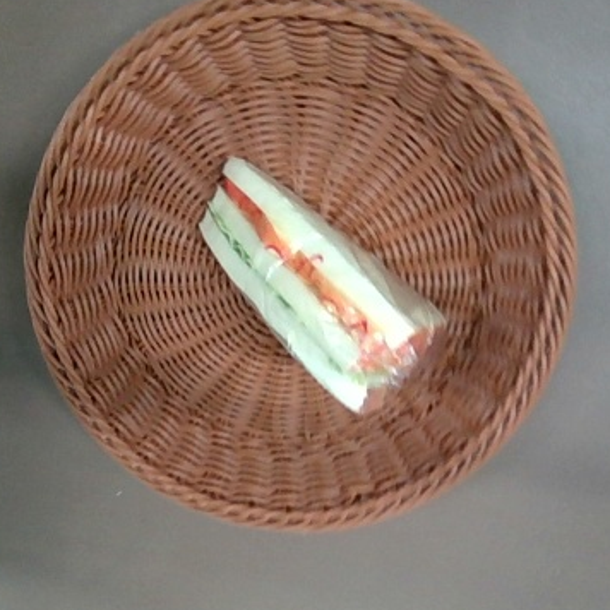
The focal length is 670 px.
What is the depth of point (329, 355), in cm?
30.1
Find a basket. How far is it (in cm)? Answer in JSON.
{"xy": [139, 372], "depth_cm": 41.4}
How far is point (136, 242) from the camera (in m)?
0.393
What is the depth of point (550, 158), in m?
0.326
